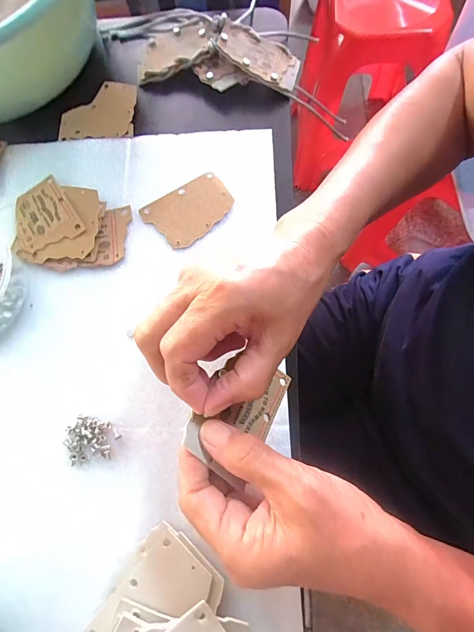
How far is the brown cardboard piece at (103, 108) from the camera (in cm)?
34.6
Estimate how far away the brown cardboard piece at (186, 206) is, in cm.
29.3
